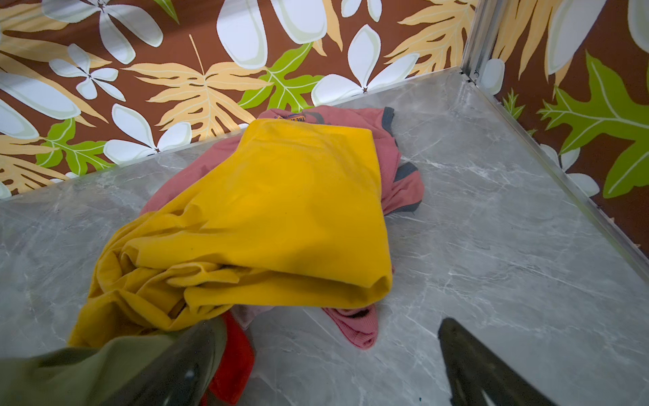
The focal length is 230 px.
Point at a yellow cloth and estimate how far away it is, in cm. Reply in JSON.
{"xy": [271, 234], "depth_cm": 18.9}
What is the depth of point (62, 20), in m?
0.348
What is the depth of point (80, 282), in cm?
37.1
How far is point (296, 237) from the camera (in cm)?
18.5
